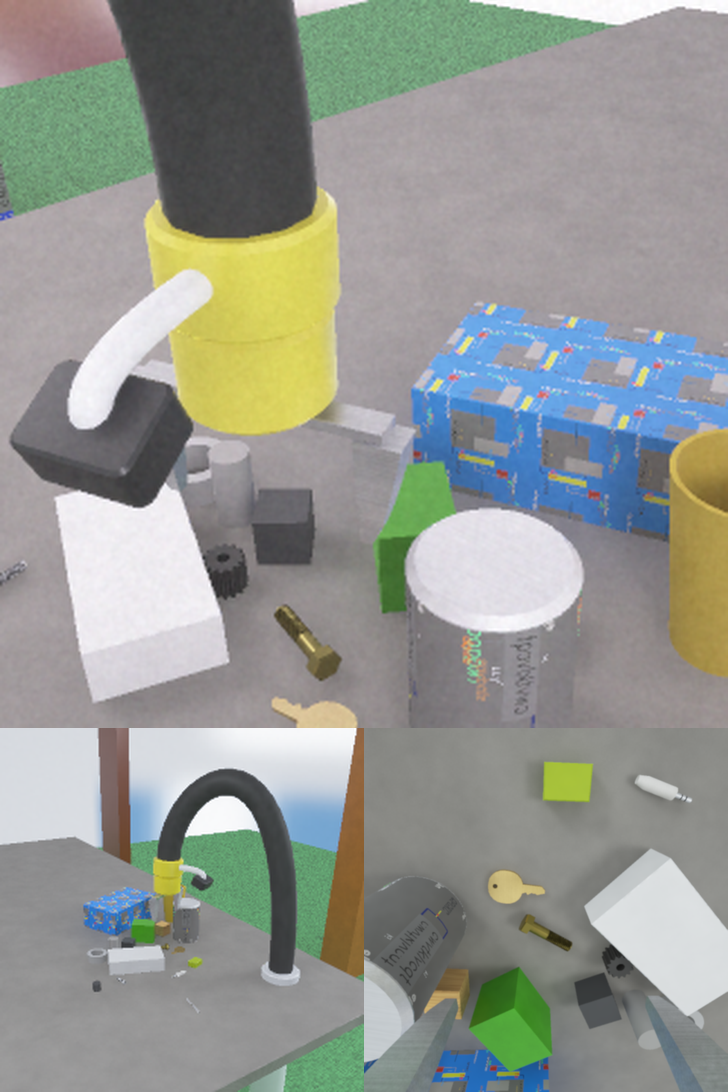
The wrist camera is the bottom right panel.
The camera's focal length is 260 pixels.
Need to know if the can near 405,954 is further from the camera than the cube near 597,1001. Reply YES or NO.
NO

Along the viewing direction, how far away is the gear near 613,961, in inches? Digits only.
8.7

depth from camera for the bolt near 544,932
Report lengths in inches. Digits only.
8.6

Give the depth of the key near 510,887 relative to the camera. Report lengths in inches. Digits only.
8.2

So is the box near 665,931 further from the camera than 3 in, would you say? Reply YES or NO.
YES

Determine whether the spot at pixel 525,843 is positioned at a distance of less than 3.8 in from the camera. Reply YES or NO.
NO

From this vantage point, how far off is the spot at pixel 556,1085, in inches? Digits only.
12.7

